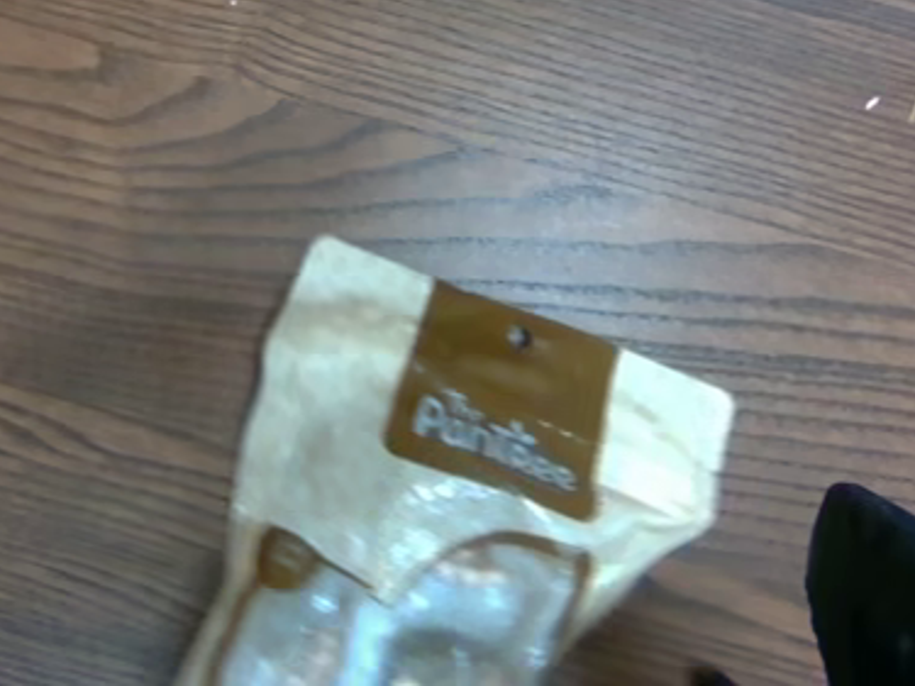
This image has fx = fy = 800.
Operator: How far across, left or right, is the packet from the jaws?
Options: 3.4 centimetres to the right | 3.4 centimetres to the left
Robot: 3.4 centimetres to the right
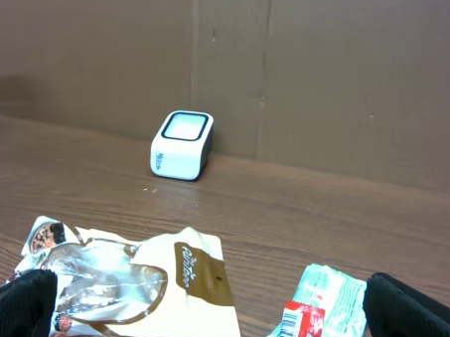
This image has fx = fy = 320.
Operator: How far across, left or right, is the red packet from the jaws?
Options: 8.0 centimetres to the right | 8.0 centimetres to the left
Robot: 8.0 centimetres to the right
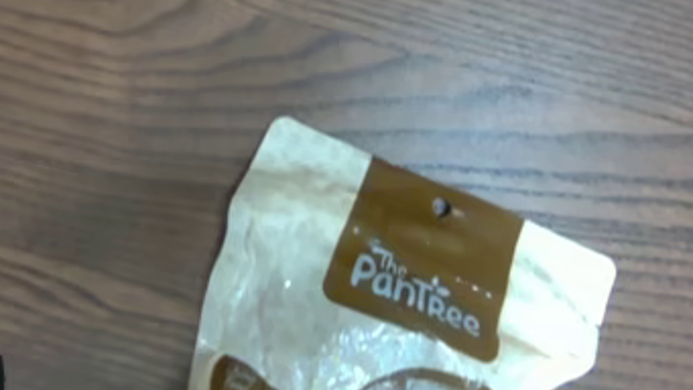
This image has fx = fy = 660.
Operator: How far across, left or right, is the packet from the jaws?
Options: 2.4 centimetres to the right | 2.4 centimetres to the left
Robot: 2.4 centimetres to the right
